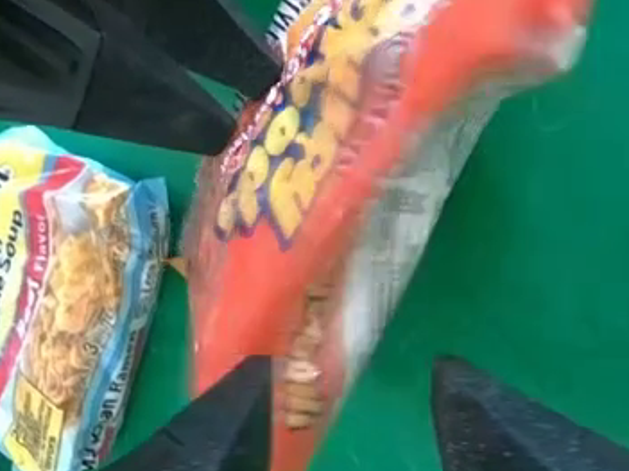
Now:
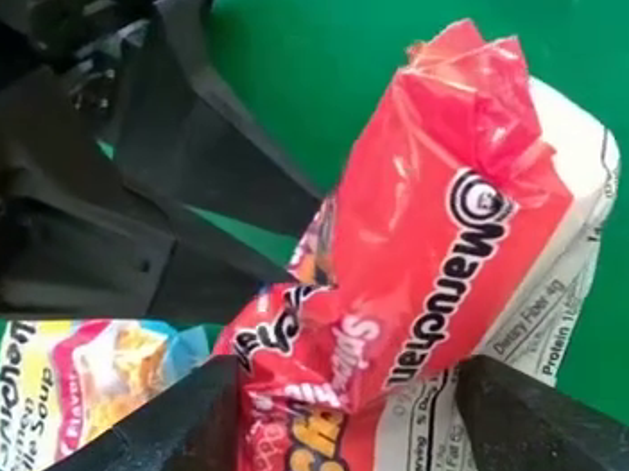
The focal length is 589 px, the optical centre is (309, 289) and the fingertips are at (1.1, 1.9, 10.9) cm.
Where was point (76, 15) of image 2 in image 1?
out of view
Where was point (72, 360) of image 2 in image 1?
[42, 204]
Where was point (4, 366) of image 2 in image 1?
out of view
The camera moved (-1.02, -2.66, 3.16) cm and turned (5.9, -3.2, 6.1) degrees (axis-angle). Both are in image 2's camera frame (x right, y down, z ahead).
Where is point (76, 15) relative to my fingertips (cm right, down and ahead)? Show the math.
Same point in image 1: out of view, so can't triangulate
Depth ≈ 15.5 cm
Right of the camera = (x - centre x) × depth / focal length = (76 - 309) × 15.5 / 589 = -6.1 cm
Down from the camera = (y - centre y) × depth / focal length = (15 - 289) × 15.5 / 589 = -7.2 cm
From the fingertips = (right, down, depth) - fingertips = (-6.1, -7.2, 15.5) - (1.1, 1.9, 10.9) = (-7.2, -9.1, 4.6) cm
Is that point where the fingertips would close? no
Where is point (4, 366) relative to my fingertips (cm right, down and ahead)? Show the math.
Same point in image 1: out of view, so can't triangulate
Depth ≈ 25.3 cm
Right of the camera ≈ -13.3 cm
Down from the camera ≈ 3.3 cm
From the fingertips = (right, down, depth) - fingertips = (-13.3, 3.3, 25.3) - (1.1, 1.9, 10.9) = (-14.4, 1.4, 14.4) cm
Is that point where the fingertips would close? no
